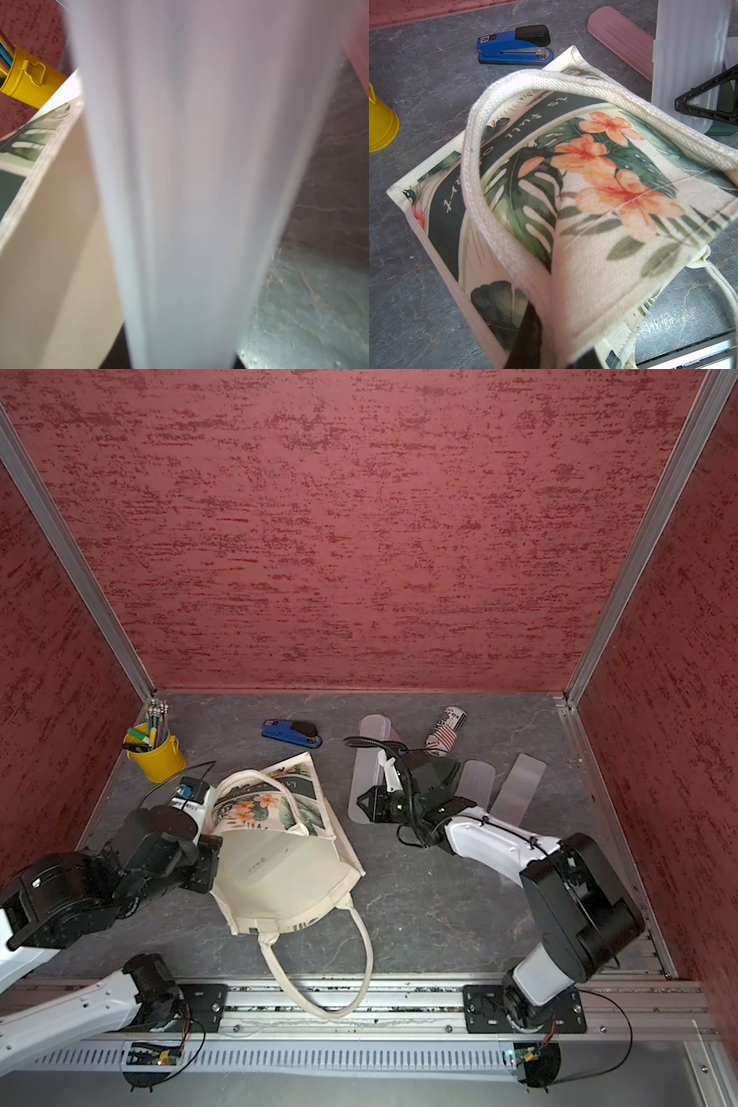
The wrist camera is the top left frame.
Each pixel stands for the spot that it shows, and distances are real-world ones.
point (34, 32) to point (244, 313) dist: 73.4 centimetres
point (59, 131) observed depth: 13.4 centimetres
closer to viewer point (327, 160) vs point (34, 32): point (327, 160)
